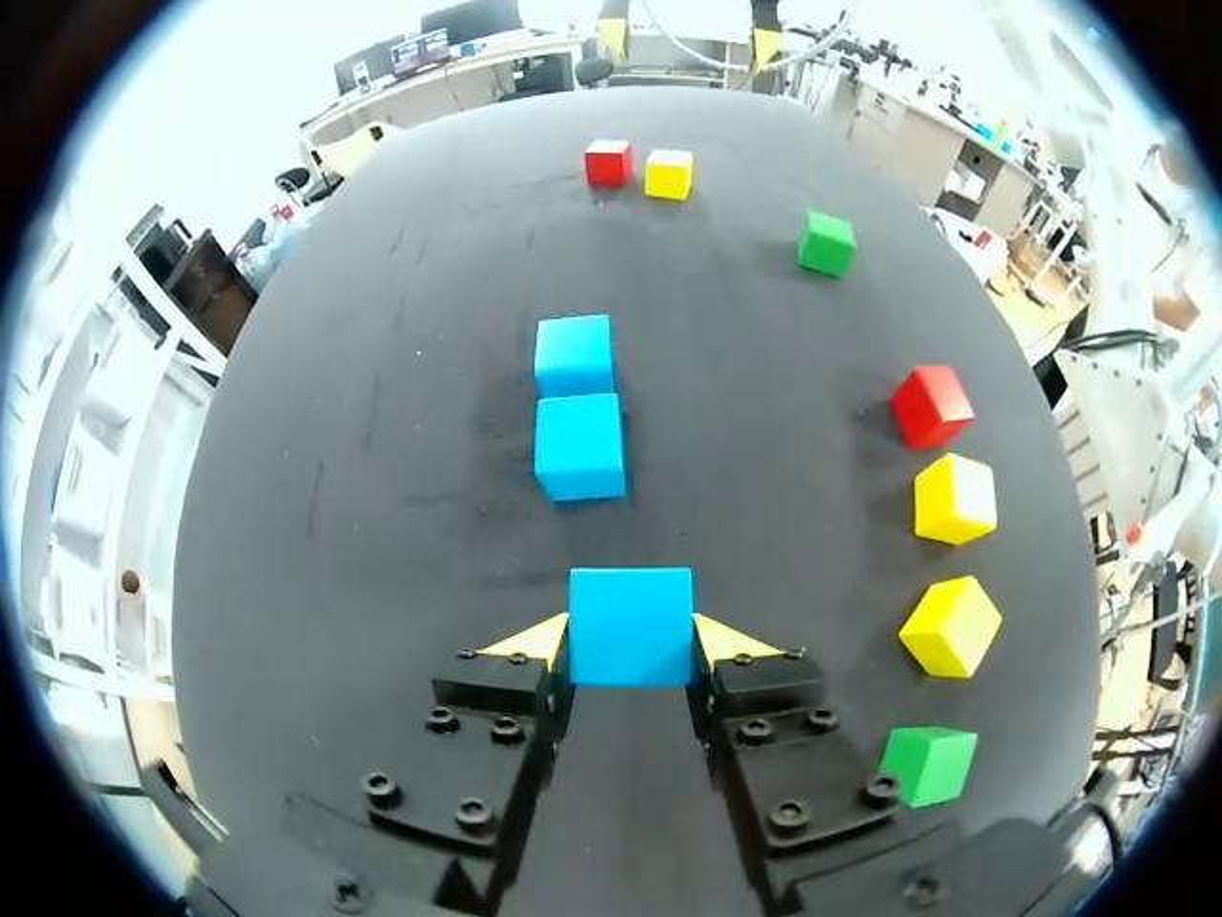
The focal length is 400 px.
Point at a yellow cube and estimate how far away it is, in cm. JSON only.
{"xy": [957, 501], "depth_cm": 12.5}
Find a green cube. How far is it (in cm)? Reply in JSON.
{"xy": [829, 243], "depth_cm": 19.4}
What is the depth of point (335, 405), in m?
0.184
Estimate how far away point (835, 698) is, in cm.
12.6
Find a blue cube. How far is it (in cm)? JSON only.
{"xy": [575, 362], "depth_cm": 15.1}
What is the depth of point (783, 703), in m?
0.065
